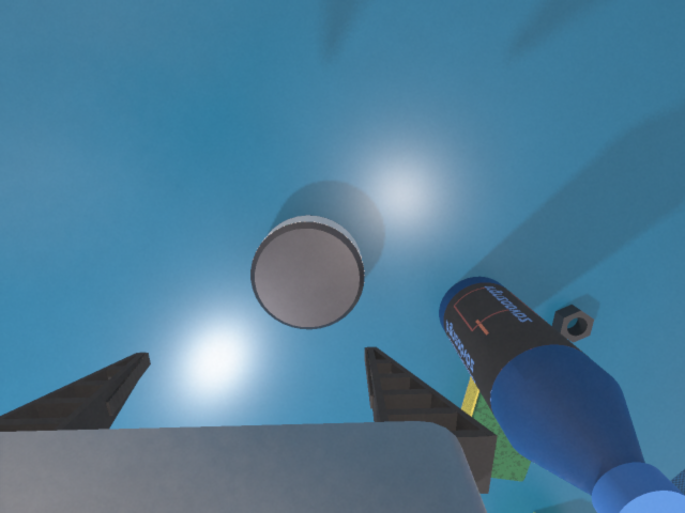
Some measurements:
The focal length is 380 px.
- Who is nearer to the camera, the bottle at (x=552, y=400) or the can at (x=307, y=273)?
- The bottle.
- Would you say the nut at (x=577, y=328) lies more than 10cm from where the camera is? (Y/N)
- Y
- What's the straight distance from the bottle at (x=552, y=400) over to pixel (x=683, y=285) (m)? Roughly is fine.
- About 0.24m apart.
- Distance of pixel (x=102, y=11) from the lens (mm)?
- I'd say 262mm.
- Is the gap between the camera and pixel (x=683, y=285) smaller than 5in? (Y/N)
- N
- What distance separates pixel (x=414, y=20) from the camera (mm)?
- Estimated at 266mm.
